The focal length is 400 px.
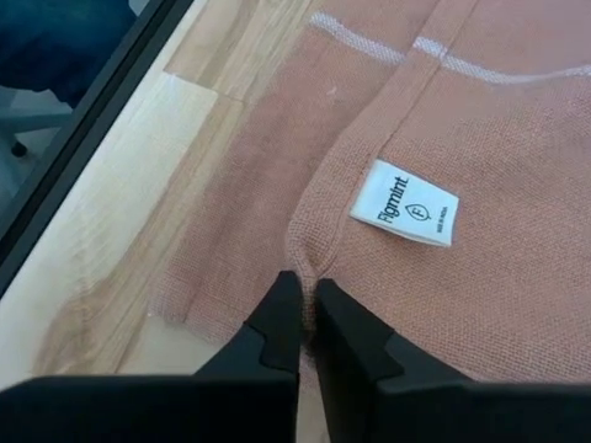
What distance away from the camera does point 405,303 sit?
0.133 m

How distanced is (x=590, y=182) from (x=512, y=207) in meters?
0.031

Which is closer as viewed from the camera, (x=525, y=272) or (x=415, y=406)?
(x=415, y=406)

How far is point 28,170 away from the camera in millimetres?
1012

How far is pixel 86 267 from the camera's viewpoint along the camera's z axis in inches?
5.87

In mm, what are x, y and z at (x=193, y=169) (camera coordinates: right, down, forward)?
(-42, -22, 163)

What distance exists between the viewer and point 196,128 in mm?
169

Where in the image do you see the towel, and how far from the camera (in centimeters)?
(302, 261), 12.5 centimeters

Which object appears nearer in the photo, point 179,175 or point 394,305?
point 394,305

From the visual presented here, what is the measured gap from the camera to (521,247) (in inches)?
5.60

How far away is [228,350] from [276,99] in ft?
0.414

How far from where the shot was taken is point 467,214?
14.5cm

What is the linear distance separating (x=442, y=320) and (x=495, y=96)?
9.2 cm

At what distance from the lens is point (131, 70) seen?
0.178 m

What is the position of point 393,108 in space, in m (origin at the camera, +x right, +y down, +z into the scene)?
(0.038, -0.044, 0.159)

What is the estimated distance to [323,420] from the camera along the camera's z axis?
0.439 feet

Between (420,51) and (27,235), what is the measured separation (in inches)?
7.05

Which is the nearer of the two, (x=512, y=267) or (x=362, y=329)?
(x=362, y=329)
